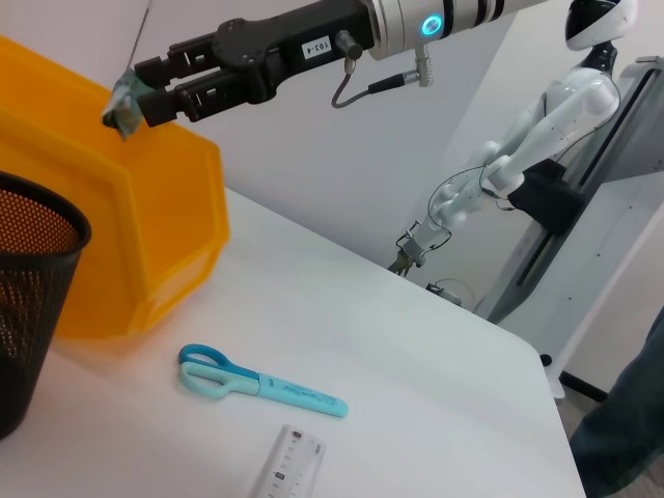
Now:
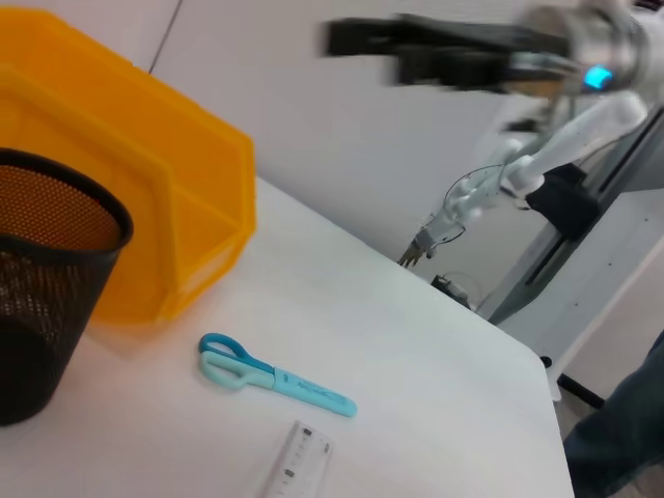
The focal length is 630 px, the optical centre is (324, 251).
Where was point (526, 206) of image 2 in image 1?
[510, 206]
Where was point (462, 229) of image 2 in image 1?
[448, 235]
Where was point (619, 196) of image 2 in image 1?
[601, 187]
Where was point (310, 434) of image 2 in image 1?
[300, 436]
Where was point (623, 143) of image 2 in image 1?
[598, 134]
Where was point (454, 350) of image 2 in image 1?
[446, 345]
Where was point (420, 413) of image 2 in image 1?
[414, 409]
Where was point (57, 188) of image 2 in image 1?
[12, 200]
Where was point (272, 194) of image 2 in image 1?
[249, 207]
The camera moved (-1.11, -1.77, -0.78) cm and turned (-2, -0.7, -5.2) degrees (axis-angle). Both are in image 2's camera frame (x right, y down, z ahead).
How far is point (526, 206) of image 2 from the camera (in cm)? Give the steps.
Match in image 1: (510, 206)
Lens distortion: small
Without the rotation = (510, 206) rotated by (2, 0.7, 5.2) degrees = (523, 201)
Disparity in y = 201 - 206 = -5 px, too small to triangulate
Estimated depth ≈ 230.2 cm
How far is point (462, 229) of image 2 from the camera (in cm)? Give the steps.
Match in image 1: (448, 235)
Lens distortion: small
Without the rotation = (448, 235) rotated by (2, 0.7, 5.2) degrees = (458, 225)
Disparity in x = 458 - 462 = -4 px, too small to triangulate
Estimated depth ≈ 196.1 cm
